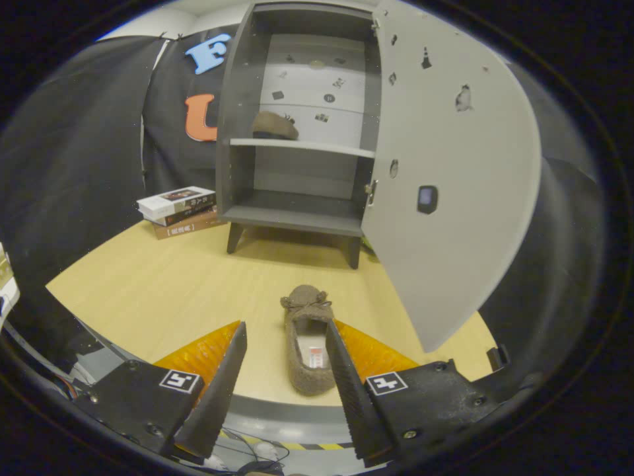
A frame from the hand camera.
Okay, how far behind the point at (463, 254) does the bench seen at (154, 291) sit (centimetres)? Answer in a sentence.
My estimate is 16.9 centimetres.
Between the point at (201, 343) and the point at (251, 272), how much farther out is the latter (centimetres)? Tell me briefly.
38.4 centimetres.
Give me the depth of the point at (459, 257). Measure in centimetres. Tell me briefly.
Maybe 16.9 centimetres.
how much behind the point at (313, 136) is the point at (144, 183)
Measure in centimetres. Tell me briefly.
Looks like 18.9 centimetres.
Tell me the distance from the viewpoint to the cabinet seen at (296, 215). Measure in centimetres. Tell me briefly.
Around 53.7 centimetres.
the depth at the point at (131, 178) (centimetres)? Tell me briefly.
71.5 centimetres or so.
Please compute the straight-line distance between the point at (251, 272) and the bench seen at (154, 291). Measure in centimetres. Answer in a sentence.
The distance is about 23.5 centimetres.
